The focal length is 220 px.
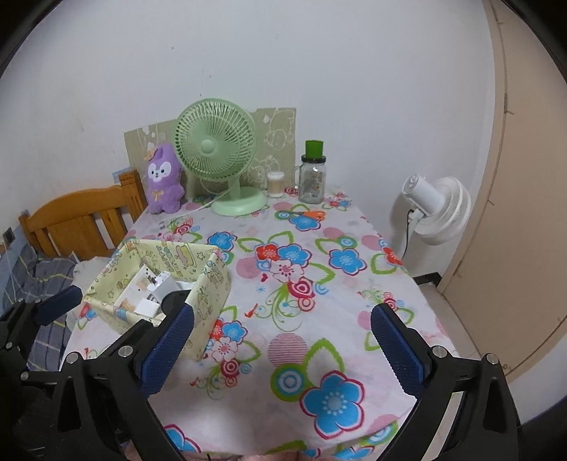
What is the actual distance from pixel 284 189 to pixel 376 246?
385 millimetres

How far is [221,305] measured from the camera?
0.34 metres

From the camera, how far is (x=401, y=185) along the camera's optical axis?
800 millimetres

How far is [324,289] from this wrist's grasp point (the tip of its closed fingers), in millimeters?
257

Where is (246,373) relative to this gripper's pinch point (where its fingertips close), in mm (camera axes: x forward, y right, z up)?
(126, -49, -140)

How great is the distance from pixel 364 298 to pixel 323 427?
8.96 inches

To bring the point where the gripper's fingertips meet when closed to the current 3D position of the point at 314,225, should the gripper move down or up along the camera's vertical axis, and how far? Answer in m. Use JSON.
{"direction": "up", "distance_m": 0.081}

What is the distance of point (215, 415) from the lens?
201mm

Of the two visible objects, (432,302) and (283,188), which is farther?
(432,302)

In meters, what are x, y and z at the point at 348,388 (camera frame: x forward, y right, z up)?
(0.231, 0.088, -0.190)

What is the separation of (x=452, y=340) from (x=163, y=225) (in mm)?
1533

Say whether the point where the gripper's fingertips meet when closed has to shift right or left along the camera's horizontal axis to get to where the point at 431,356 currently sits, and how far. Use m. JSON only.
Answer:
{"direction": "right", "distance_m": 0.055}

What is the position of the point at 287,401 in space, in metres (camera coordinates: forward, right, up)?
(0.222, 0.008, -0.200)

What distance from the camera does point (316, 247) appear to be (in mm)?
476

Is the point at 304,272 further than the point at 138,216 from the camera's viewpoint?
No

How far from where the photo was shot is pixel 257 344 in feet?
0.96

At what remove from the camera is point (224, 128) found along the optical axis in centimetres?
42.4

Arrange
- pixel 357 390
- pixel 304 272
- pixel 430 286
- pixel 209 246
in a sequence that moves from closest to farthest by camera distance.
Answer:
pixel 357 390 → pixel 209 246 → pixel 304 272 → pixel 430 286

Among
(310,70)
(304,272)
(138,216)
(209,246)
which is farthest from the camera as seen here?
(138,216)

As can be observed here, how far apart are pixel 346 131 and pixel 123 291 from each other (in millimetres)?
767

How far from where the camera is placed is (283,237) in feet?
1.67

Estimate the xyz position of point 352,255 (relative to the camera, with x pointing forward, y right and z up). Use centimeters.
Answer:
(45.2, 15.1, -2.7)

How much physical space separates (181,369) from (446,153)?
1.16 meters

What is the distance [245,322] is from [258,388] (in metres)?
0.11

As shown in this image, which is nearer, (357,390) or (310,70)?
(357,390)

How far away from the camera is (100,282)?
26.1cm

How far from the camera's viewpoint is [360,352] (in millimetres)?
274
